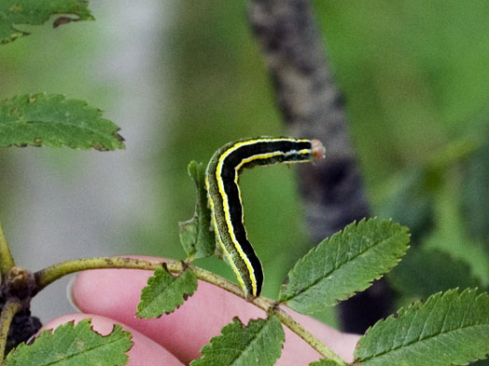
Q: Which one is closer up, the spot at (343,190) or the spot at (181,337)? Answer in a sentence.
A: It's the spot at (181,337).
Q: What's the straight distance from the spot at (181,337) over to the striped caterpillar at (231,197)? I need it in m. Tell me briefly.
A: About 0.029 m.
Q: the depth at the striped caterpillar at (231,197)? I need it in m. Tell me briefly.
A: Close to 0.205 m.
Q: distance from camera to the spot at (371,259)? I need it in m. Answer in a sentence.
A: The camera is 0.191 m from the spot at (371,259).
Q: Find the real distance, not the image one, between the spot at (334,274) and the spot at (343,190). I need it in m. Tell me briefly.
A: About 0.104 m.
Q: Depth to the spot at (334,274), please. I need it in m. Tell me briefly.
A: 0.191 m or so.
